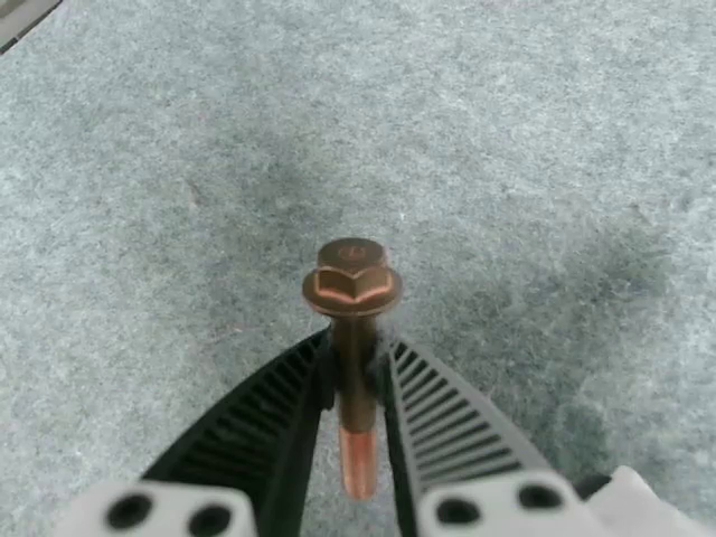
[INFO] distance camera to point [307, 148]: 0.297 meters
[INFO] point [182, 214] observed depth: 0.290 meters
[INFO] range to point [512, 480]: 0.078 meters
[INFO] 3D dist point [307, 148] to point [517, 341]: 0.160 meters
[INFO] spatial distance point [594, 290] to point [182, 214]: 0.227 meters
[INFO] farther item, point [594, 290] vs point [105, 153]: Point [105, 153]
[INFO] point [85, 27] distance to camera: 0.339 meters
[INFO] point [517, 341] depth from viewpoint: 0.252 meters
